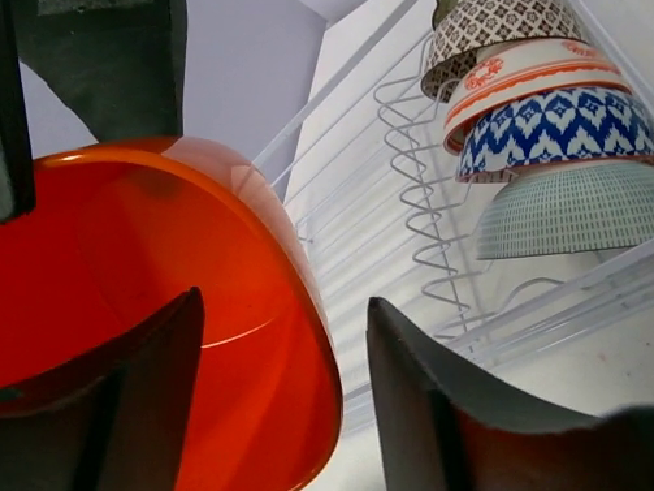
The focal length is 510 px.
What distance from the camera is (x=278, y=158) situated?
753mm

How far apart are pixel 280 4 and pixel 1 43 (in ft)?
2.539

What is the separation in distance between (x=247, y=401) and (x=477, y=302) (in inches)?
11.30

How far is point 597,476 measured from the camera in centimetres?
3.9

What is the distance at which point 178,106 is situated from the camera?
0.180m

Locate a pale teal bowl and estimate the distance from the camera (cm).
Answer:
[580, 207], 24.6 cm

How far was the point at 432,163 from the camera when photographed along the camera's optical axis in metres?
0.520

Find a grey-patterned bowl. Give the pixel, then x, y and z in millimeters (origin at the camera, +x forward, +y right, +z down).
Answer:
[502, 25], at (321, 110, -137)

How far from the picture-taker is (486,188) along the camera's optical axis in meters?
0.454

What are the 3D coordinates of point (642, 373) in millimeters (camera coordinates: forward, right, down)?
(312, 190, 77)

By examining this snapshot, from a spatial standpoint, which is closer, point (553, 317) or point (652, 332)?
point (652, 332)

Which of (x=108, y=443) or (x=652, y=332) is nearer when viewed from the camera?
(x=108, y=443)

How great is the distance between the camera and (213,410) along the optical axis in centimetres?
17.7

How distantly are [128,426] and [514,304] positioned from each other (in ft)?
1.162

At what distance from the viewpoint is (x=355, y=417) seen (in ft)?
1.587

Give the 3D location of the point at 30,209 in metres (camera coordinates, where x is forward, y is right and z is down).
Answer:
(0.103, -0.062, -0.008)

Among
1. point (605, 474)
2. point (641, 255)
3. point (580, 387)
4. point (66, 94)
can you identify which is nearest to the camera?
point (605, 474)

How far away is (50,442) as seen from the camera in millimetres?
62

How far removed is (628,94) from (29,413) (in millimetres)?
319
